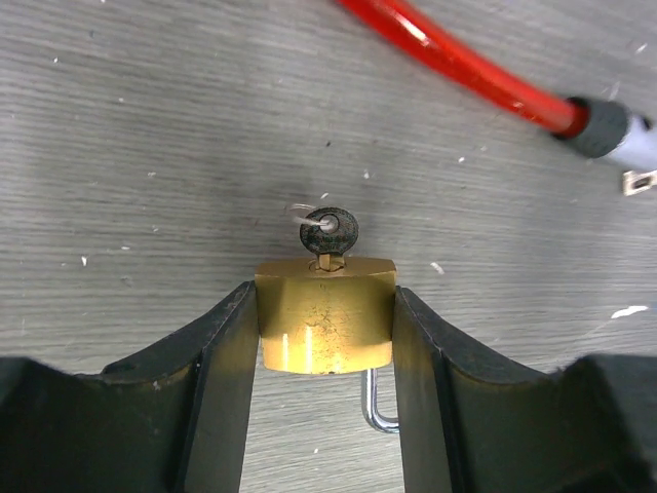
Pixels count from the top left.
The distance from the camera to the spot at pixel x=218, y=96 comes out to 0.13 metres.
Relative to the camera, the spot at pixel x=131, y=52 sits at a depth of 0.12 metres.
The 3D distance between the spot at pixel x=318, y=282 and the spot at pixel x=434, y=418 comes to 0.06 metres.
